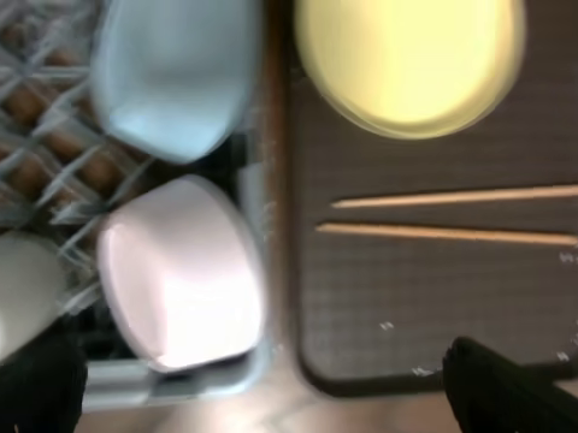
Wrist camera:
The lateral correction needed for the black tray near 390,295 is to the right.
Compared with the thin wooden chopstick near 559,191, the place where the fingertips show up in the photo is lower.
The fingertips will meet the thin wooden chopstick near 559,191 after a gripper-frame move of 266 mm to the right, 63 mm down and 257 mm forward.
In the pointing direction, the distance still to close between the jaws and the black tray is 203 mm.
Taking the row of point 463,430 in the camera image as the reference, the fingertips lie above it.
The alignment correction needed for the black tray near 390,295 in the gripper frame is 107 mm to the right and 138 mm down.
